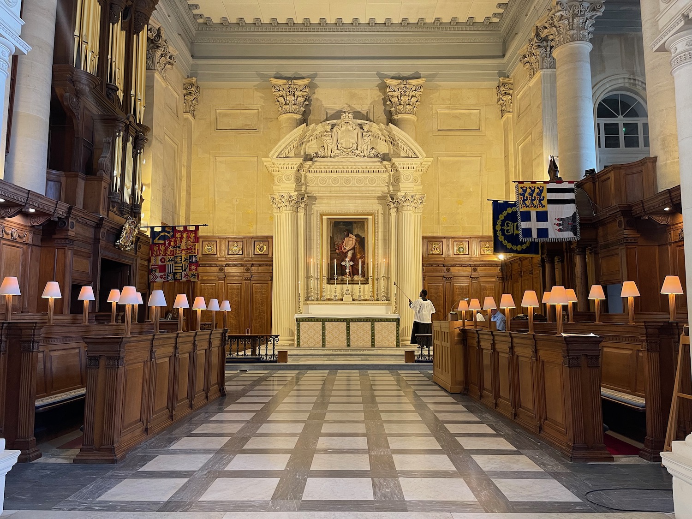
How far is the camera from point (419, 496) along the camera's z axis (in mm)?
3764

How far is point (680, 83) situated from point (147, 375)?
17.5ft

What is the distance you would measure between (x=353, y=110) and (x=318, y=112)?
1.25 m

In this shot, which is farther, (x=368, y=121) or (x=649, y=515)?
(x=368, y=121)

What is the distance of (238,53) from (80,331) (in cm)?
1432

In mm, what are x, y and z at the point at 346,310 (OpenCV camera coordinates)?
(21, 1533, 15977)

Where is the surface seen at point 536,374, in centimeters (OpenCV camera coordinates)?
(201, 122, 563)

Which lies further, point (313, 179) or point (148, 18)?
point (313, 179)

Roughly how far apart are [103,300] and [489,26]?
1519 cm

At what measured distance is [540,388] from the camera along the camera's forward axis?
558 centimetres

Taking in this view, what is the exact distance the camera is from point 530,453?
4.97 metres

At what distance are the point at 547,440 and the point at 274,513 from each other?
3114 mm

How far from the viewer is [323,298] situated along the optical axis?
16.7 m

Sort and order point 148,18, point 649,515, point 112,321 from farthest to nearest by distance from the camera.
point 148,18 → point 112,321 → point 649,515

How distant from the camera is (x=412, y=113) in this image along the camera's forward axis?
18.2m

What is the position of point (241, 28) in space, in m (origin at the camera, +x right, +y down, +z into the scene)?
(-3.66, -8.10, 18.70)

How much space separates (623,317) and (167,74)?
47.2ft

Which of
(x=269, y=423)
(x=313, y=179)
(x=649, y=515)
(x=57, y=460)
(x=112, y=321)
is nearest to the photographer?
(x=649, y=515)

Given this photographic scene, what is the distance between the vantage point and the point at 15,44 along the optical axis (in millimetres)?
3916

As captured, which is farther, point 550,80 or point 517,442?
point 550,80

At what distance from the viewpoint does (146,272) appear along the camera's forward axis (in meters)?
14.5

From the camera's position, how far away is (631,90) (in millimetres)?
16125

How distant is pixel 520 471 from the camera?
4.39 m
